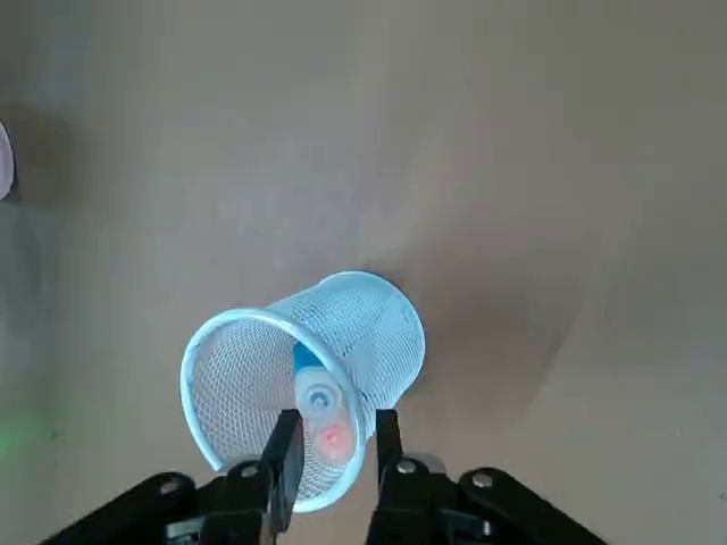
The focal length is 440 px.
distance from camera to the point at <618, 416> (metres) = 0.218
farther from camera (the point at <197, 491> vs the pen at <319, 397>) = pen at <319, 397>
depth at the pencil at <334, 442> (metres) = 0.171
depth of the point at <486, 341> (metres) = 0.237
the point at <81, 511> distance to camera (metres) = 0.440
the point at <43, 350> minus the point at <593, 65> depth (metres) = 0.219
